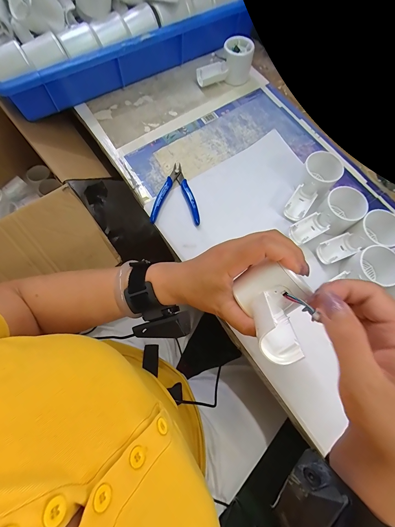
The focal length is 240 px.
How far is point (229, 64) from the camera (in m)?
0.461
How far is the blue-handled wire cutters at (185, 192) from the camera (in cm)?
41.0
